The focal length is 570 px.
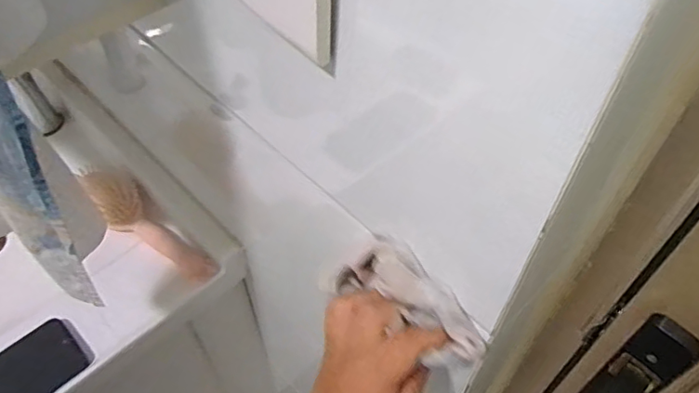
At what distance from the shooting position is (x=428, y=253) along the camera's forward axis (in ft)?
2.484

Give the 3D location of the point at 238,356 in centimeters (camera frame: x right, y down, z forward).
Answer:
(-16.0, 23.1, 81.3)

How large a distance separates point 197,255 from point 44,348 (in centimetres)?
18.3

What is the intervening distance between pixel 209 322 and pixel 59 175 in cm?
34.6

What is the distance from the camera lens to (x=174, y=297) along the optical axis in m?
0.630

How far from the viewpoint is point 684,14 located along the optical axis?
25.1 centimetres

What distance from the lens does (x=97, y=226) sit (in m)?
0.526

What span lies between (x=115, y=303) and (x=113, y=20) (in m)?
0.350

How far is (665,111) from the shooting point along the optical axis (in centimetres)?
28.6

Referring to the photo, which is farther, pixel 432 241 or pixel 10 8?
pixel 432 241

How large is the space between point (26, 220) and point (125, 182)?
31.9 centimetres

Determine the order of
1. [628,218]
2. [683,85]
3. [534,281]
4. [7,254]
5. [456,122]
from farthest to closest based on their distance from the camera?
[7,254], [456,122], [534,281], [628,218], [683,85]

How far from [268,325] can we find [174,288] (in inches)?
8.67

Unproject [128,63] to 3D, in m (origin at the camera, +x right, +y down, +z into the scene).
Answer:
(-0.311, -0.186, 0.818)

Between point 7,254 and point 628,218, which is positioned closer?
point 628,218

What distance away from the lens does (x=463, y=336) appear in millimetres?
345

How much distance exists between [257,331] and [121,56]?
0.431 m

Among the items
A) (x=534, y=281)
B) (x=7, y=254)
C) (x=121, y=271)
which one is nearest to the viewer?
(x=534, y=281)

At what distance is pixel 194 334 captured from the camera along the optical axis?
754 millimetres

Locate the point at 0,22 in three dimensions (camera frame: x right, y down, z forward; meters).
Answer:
(-0.175, -0.087, 0.294)

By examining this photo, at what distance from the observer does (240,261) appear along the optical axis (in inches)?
25.88

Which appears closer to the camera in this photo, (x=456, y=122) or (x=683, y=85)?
(x=683, y=85)

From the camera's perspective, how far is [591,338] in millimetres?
433
